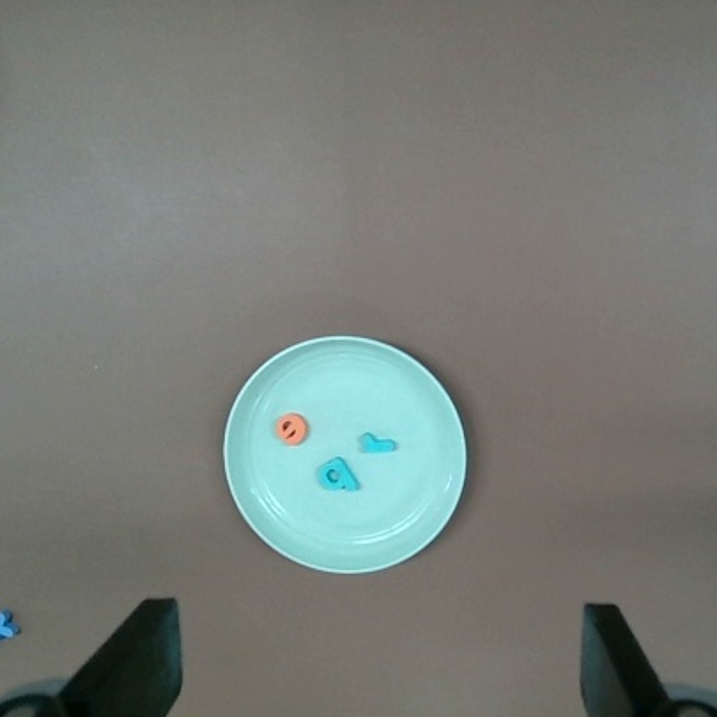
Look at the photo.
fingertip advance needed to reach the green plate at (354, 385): 16.1 in
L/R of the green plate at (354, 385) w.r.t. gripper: left
